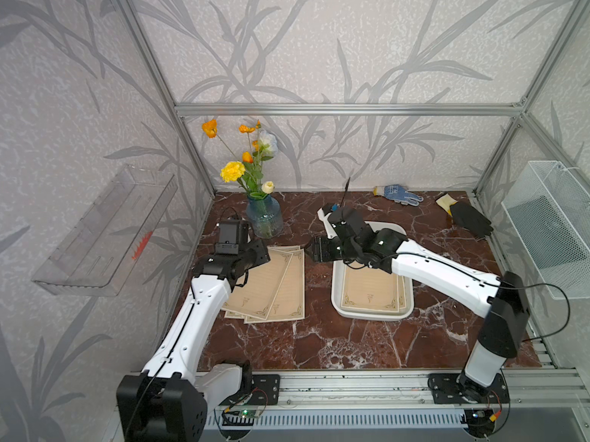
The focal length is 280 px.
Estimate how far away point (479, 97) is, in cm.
95.4
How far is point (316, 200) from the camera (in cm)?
120.4
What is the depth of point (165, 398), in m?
0.38
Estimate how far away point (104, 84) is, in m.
0.70
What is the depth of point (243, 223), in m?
0.63
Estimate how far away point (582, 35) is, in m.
0.76
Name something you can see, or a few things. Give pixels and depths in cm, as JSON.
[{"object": "blue dotted work glove", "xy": [393, 192], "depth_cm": 120.3}, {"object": "glass vase with flowers", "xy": [265, 217], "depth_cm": 100.0}]
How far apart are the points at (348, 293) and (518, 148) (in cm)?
81.2
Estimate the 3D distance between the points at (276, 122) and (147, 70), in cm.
40.5
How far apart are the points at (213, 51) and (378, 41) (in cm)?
49.3
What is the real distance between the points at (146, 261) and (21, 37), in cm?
58.1
